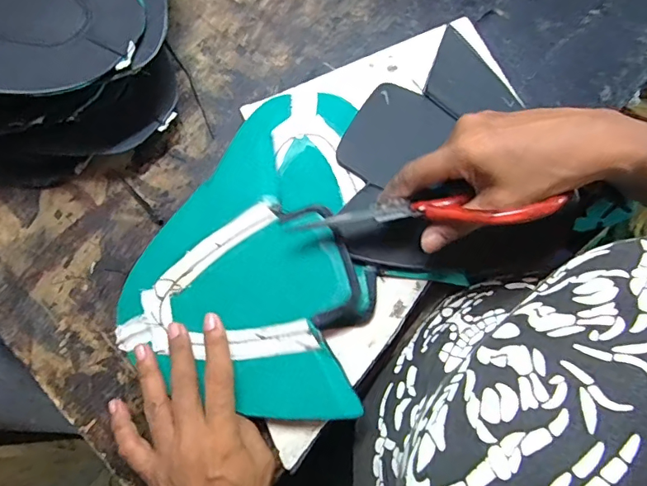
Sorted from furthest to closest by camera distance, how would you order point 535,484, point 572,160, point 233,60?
point 233,60 > point 572,160 > point 535,484

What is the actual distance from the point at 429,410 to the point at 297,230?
0.16m

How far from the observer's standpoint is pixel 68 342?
380mm

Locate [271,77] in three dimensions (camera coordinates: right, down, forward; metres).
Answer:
(-0.049, -0.156, 0.432)

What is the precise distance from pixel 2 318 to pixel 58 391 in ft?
0.26

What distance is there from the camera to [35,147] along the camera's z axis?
375 millimetres

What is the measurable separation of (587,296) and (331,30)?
338 mm

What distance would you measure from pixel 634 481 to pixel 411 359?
7.09 inches

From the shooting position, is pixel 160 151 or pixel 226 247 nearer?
pixel 226 247

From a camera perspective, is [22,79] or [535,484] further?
[22,79]

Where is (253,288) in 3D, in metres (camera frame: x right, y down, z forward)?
(-0.052, 0.034, 0.349)

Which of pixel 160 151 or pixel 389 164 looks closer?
pixel 389 164

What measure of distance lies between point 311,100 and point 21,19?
22.4cm

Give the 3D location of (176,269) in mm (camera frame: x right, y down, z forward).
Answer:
(-117, 21, 370)

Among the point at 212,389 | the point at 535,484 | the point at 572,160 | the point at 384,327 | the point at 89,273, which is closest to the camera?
the point at 535,484

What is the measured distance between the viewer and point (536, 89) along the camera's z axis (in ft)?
1.37

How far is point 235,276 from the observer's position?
0.35 meters

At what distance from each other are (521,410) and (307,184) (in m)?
0.23

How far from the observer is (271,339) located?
1.116 ft

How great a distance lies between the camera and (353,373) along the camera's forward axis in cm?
34.4

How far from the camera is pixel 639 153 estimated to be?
0.897 feet

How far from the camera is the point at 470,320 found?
0.33 meters

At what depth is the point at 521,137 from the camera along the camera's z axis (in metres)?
0.28
